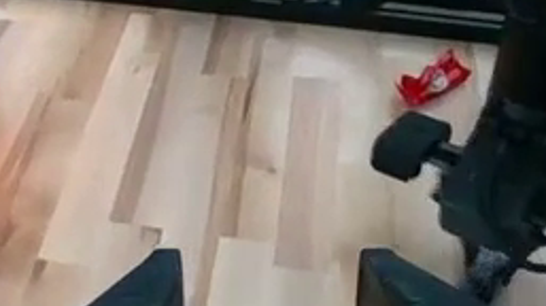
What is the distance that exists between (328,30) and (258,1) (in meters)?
0.079

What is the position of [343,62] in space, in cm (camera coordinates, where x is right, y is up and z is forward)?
(6.7, 8.8, 68.5)

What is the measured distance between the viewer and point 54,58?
655 millimetres

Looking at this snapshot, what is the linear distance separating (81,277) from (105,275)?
17 millimetres

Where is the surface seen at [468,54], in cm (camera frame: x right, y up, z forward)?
(19.4, 9.9, 71.2)

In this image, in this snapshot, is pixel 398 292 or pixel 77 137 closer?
pixel 398 292

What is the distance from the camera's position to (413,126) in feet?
1.708

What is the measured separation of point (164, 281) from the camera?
9.0 cm

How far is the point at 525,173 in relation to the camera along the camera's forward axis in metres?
0.417

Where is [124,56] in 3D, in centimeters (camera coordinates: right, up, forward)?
(-14.7, 9.4, 66.4)

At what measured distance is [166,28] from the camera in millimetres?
701

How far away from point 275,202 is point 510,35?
8.95 inches

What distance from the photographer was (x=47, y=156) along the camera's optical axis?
22.40 inches

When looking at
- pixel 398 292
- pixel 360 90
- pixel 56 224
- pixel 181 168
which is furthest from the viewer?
pixel 360 90

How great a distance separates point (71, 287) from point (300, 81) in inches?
11.59

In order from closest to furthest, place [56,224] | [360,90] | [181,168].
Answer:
[56,224]
[181,168]
[360,90]

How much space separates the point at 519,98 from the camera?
1.369ft

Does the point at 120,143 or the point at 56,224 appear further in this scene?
the point at 120,143

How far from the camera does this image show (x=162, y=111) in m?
0.617

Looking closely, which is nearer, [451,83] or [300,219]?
[300,219]

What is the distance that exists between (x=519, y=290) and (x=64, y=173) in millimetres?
364

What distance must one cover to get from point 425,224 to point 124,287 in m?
0.491

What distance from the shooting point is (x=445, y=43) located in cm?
72.0
